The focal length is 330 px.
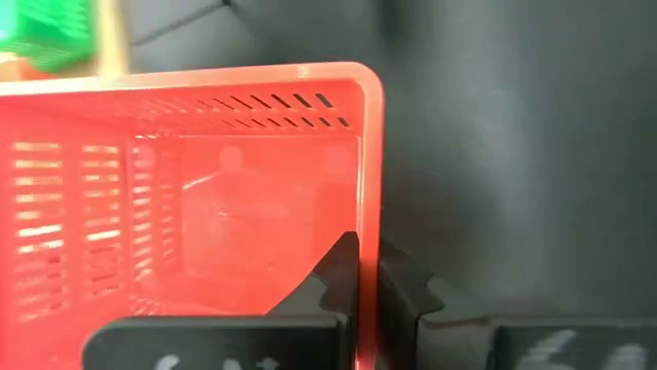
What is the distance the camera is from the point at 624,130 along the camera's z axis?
0.902 ft

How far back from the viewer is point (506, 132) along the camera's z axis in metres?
0.305

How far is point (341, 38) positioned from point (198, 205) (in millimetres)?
238

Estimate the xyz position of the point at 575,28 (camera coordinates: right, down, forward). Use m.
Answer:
(0.211, -0.137, 0.283)

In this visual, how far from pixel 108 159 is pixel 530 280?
0.349m

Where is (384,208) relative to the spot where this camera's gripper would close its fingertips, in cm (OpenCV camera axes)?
(4.5, 0.2, 23.7)

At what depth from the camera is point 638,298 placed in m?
0.277

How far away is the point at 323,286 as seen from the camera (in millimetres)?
68

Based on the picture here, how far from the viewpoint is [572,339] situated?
0.035 metres

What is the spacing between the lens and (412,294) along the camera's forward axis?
0.214 ft

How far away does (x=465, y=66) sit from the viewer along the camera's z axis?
314 mm

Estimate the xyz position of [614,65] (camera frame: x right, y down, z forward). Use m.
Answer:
(0.237, -0.102, 0.275)

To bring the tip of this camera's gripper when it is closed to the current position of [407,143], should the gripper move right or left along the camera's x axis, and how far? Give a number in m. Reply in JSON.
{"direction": "right", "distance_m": 0.066}

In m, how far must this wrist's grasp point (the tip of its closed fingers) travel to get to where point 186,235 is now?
0.161

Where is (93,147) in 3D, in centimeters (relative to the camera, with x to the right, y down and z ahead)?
(-13.6, -2.3, 18.8)

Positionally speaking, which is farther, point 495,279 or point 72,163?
point 495,279

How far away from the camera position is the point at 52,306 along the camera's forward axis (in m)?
0.174

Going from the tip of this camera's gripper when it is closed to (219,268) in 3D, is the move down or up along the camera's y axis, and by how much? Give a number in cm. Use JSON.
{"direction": "down", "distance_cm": 3.4}

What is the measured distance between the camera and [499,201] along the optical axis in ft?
1.015

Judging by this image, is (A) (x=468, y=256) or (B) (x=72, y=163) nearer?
(B) (x=72, y=163)

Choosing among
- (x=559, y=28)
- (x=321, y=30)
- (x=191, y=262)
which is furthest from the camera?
(x=321, y=30)

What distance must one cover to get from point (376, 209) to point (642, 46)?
32.6 centimetres

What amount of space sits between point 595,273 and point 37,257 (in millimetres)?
400

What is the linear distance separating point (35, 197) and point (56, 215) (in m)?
0.014

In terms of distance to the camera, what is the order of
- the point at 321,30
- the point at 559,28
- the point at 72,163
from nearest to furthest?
the point at 72,163
the point at 559,28
the point at 321,30

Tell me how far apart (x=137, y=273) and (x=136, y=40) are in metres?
0.377

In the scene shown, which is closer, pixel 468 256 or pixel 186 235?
pixel 186 235
